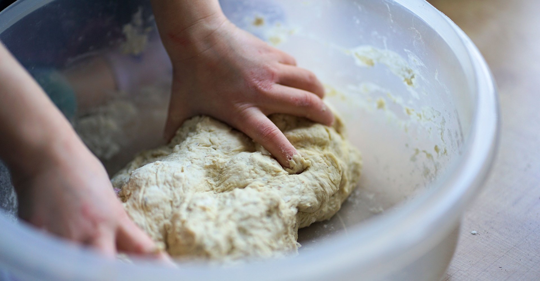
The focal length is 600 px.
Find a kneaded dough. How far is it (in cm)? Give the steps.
Pixel: (237, 187)
Edge pixels: (125, 203), (358, 172)
Size in pixels = sqrt((358 - 125)^2 + (203 - 172)^2) = 235 px
Real size: about 20.0 cm
Distance from the camera = focal length * real size / size in pixels = 600 * 20.0 / 235 = 51.1 cm
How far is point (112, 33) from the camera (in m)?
0.67
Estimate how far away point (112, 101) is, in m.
0.72
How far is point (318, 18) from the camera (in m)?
0.67
